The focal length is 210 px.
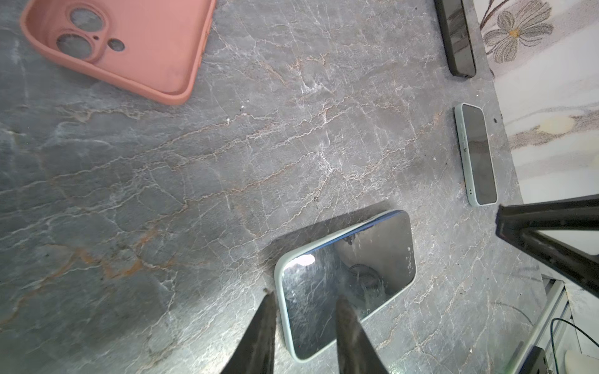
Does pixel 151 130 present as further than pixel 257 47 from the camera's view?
No

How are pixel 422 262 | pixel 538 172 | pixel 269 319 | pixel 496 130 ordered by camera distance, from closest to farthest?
pixel 269 319, pixel 422 262, pixel 496 130, pixel 538 172

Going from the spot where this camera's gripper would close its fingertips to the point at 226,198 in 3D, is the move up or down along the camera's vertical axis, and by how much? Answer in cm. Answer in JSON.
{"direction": "up", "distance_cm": 4.2}

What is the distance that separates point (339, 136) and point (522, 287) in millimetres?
431

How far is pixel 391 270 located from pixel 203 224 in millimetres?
171

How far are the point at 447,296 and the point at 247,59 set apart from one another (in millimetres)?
326

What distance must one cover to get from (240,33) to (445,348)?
369 mm

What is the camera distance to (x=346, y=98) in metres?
0.22

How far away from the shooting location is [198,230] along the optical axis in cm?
13.6

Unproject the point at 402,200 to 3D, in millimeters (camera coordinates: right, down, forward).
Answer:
(109, 17, 239)

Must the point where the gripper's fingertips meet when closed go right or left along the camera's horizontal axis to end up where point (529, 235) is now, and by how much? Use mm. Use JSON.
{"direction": "right", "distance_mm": 161}

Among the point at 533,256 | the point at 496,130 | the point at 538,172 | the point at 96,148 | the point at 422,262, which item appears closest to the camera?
the point at 96,148

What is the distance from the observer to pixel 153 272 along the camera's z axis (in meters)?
0.12

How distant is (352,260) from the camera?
0.585ft

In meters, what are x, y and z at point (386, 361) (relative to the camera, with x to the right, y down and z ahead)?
(0.075, 0.156, 0.197)

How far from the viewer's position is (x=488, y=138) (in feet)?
1.24

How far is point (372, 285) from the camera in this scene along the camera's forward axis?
0.612 ft

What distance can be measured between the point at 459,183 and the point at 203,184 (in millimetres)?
334

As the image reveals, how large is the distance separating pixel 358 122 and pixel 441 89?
7.50 inches

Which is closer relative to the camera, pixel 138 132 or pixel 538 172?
pixel 138 132

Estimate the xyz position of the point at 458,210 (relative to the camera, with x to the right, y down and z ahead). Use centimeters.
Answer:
(21.3, 3.4, 29.5)

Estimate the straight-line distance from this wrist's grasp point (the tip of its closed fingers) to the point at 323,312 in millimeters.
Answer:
79

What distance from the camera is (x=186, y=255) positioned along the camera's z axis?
0.13 meters

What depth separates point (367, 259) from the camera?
18.6cm

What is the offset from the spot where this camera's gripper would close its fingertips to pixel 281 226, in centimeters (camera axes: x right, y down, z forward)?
(-1.9, -2.0, 7.0)

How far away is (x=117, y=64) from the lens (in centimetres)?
12.4

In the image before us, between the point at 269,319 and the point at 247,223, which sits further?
the point at 247,223
